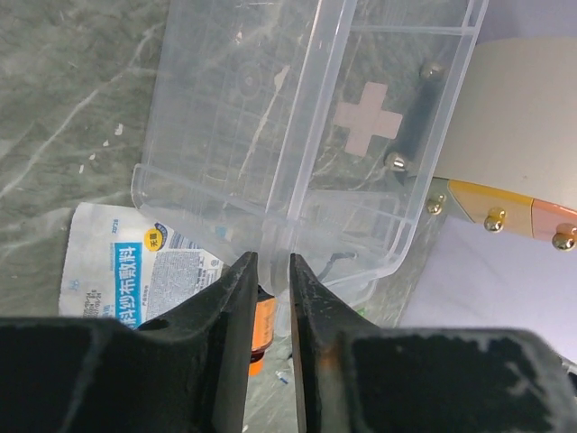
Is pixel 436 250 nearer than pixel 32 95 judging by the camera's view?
No

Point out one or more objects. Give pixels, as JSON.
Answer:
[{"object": "box", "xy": [271, 118]}]

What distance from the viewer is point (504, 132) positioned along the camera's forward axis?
1.168 feet

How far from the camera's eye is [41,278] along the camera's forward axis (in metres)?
0.20

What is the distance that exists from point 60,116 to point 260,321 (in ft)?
0.66

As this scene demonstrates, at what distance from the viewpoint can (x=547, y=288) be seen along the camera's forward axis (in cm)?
68.0

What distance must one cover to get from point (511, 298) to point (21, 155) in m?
0.81

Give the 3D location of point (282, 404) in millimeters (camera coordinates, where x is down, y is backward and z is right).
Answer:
(246, -466, -7)

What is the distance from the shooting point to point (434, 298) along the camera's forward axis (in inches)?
30.87

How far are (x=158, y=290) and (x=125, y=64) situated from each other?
14.1 cm

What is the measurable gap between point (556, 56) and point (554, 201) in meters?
0.14

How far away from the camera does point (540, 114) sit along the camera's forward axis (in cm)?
34.1

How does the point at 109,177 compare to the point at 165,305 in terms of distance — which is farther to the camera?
the point at 165,305

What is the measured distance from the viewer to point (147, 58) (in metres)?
0.20

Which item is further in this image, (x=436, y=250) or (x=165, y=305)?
(x=436, y=250)

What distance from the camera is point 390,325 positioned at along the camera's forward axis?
71.4 centimetres

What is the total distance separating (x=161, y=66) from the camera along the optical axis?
0.687ft

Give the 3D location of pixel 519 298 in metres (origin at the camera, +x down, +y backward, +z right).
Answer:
(0.159, -0.700, 0.465)
